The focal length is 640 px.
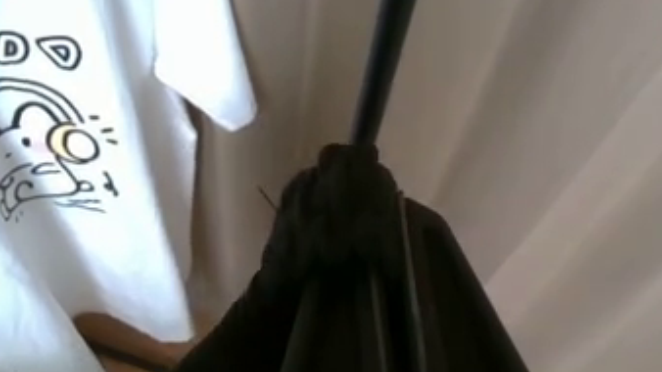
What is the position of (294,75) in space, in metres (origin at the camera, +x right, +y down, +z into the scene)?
(-0.044, -0.132, 0.787)

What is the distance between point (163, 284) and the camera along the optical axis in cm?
82.4

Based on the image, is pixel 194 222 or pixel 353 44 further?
pixel 194 222

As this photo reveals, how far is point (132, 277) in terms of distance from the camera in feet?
2.680

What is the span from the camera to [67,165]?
0.655 m

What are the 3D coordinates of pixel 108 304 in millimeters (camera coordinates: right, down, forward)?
(-320, 171, 907)

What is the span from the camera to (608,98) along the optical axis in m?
0.582

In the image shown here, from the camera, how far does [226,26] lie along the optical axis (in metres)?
0.631

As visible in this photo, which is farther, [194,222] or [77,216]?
[194,222]

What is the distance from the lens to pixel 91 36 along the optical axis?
0.534 metres

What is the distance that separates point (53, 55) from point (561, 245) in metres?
0.604

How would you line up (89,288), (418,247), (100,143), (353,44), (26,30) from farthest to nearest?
(89,288) > (353,44) > (100,143) > (26,30) > (418,247)

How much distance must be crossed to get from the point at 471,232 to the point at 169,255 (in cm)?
38.4

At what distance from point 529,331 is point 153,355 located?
0.739m

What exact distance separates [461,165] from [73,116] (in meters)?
0.447

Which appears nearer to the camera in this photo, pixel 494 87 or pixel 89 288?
pixel 494 87

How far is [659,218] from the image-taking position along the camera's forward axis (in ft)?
2.293

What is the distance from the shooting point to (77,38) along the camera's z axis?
0.531 m

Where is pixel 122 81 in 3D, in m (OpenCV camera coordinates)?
(-0.188, -0.093, 0.585)

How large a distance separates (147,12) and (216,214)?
1.257 ft

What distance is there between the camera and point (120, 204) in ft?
2.297

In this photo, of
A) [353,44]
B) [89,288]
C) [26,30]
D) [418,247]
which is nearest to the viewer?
[418,247]

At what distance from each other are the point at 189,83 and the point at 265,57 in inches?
3.81
